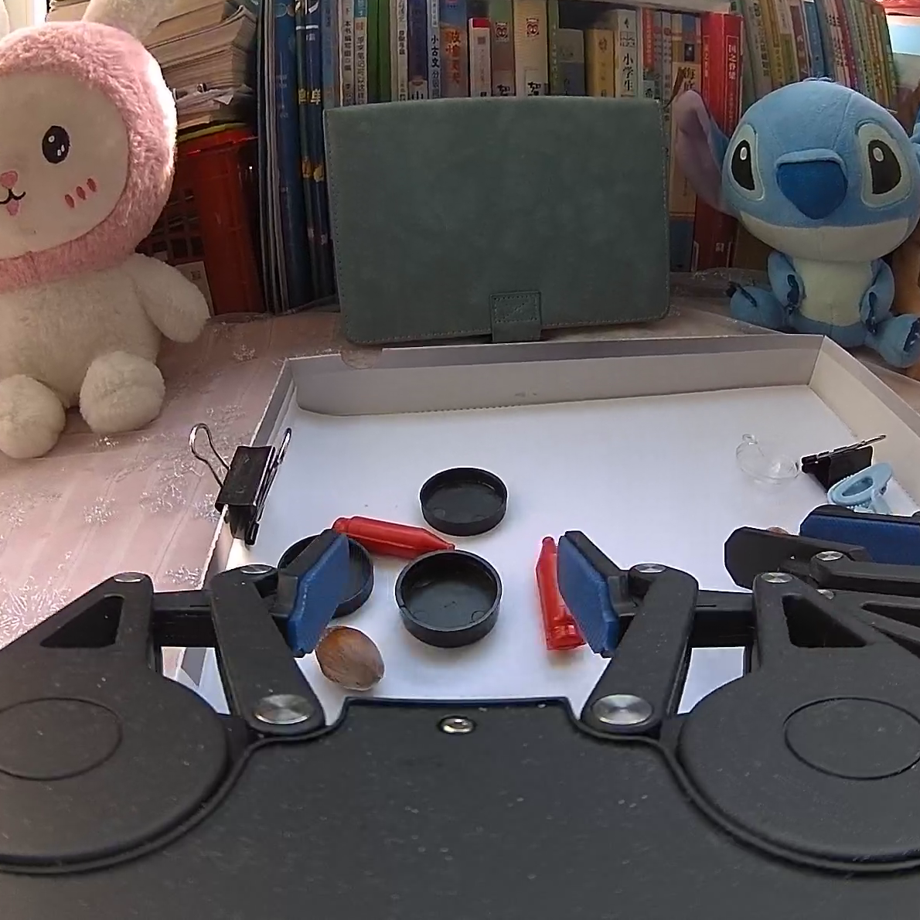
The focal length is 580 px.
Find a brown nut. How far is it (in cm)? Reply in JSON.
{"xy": [350, 659], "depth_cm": 15.1}
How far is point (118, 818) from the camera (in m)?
0.037
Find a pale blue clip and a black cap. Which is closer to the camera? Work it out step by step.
Pale blue clip: at (861, 492), depth ≈ 20.2 cm
Black cap: at (466, 499), depth ≈ 22.5 cm
Compare the depths: 20.2 < 22.5
Closer: pale blue clip
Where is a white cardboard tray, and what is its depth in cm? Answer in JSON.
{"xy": [608, 440], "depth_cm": 26.3}
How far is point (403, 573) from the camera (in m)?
0.183
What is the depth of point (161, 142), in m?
0.251
